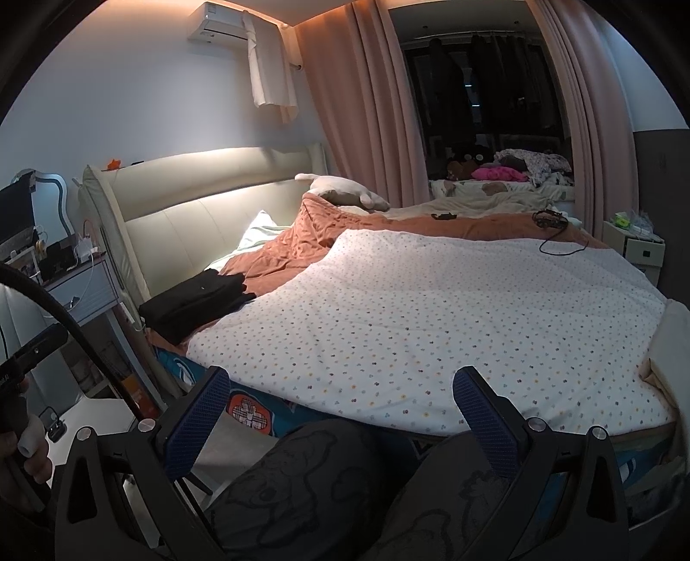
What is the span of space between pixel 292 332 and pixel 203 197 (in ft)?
3.522

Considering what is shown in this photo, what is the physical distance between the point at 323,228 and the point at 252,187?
1.962ft

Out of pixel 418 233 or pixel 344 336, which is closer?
pixel 344 336

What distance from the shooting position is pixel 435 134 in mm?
1852

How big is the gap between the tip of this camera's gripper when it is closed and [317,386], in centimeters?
29.3

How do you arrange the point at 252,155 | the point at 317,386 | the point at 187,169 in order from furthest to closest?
the point at 252,155, the point at 187,169, the point at 317,386

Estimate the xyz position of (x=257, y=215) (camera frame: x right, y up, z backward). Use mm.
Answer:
(-500, 474, -1454)

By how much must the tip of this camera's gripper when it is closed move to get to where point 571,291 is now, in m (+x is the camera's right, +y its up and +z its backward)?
(0.545, 0.056, -0.378)

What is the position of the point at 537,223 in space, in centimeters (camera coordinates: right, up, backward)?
(73.3, 29.3, -84.6)

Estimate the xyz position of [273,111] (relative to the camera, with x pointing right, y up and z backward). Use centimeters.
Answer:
(-56.0, 144.9, -172.5)

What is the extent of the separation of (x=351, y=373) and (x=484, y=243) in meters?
0.748

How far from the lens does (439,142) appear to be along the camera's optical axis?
6.156 ft

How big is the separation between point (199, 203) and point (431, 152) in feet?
5.862

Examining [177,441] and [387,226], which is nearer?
[177,441]

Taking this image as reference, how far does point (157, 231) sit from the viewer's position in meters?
0.932

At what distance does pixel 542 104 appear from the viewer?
1.285m

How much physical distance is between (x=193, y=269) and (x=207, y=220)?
254 millimetres

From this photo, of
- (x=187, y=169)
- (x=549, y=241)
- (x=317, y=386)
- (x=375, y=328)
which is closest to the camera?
(x=317, y=386)

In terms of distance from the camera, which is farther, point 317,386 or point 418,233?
point 418,233

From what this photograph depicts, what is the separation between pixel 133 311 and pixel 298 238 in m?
0.790

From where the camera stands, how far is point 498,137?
6.189 ft

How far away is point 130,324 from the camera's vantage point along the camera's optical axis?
900 millimetres

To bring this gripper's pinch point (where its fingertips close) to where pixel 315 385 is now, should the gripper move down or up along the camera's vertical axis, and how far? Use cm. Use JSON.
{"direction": "down", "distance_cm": 9.3}

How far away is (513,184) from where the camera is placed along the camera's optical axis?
144.6 centimetres

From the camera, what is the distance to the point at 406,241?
1.015 metres

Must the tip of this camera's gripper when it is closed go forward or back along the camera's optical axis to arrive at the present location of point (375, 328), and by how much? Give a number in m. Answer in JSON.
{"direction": "forward", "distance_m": 0.403}

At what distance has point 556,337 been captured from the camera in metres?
0.391
